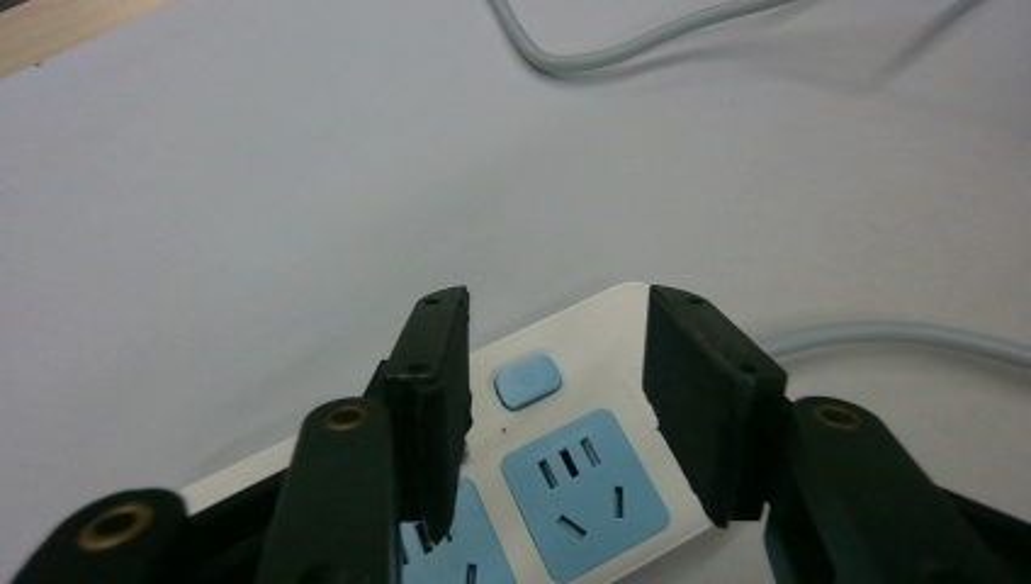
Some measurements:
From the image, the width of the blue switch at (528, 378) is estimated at 1.2 centimetres.
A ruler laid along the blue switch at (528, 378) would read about 1.9 centimetres.
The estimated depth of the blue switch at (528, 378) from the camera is 15.1 centimetres.
